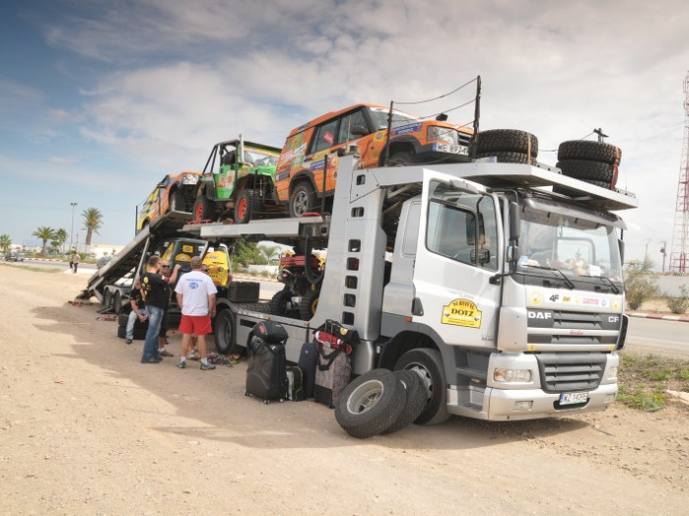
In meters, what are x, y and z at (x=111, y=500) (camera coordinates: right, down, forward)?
(-1.53, 1.60, 3.57)

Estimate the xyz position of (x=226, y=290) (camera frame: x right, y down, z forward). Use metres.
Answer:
(-2.35, 0.65, 10.73)

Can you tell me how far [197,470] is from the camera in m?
4.22

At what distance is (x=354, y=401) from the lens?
573 cm

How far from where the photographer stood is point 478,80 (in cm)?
619

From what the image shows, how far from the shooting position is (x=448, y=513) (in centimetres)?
379

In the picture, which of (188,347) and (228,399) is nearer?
(228,399)

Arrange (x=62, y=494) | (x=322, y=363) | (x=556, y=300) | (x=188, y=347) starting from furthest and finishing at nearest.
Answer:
(x=188, y=347)
(x=322, y=363)
(x=556, y=300)
(x=62, y=494)

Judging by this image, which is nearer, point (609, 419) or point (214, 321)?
point (609, 419)

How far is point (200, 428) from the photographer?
5352 mm

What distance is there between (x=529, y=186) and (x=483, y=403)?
2370 mm

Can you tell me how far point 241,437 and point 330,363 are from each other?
156cm

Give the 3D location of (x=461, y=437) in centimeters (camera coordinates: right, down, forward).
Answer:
(125, 191, 573)

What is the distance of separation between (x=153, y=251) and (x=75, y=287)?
12546 mm

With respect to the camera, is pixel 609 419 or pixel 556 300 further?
pixel 609 419

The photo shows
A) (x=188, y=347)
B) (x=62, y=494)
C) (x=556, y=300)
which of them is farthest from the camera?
(x=188, y=347)

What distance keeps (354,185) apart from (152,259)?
4166 mm

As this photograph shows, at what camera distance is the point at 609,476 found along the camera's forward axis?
4810 mm

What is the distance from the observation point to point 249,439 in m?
5.13

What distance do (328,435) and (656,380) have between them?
566 centimetres

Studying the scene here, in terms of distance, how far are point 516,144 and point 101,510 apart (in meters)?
4.97

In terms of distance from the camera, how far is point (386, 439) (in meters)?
5.42

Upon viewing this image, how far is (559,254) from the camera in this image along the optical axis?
574 cm
